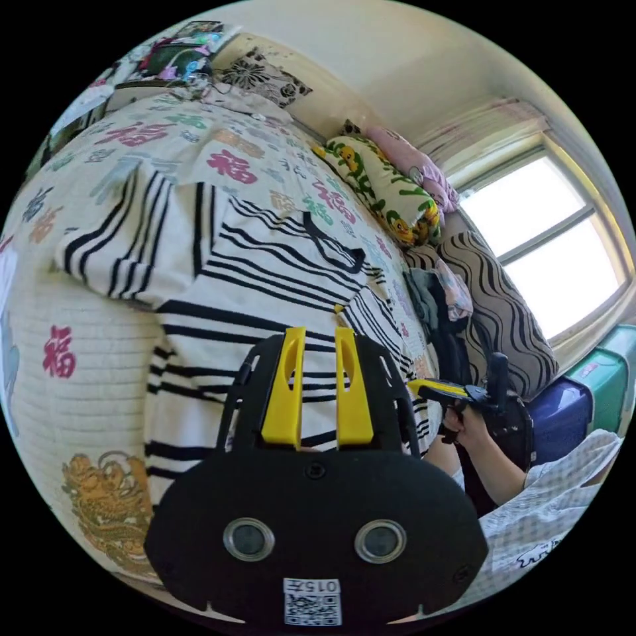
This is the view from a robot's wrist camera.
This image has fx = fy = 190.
From where the picture was taken, pixel (348, 203) is about 69 centimetres away.
Relative to the camera, pixel (468, 254) sits at a depth of 83 centimetres.
The estimated depth of pixel (479, 287) from the camera is 77 centimetres.
Comparing pixel (291, 289) with pixel (465, 326), the object at greater depth is pixel (465, 326).
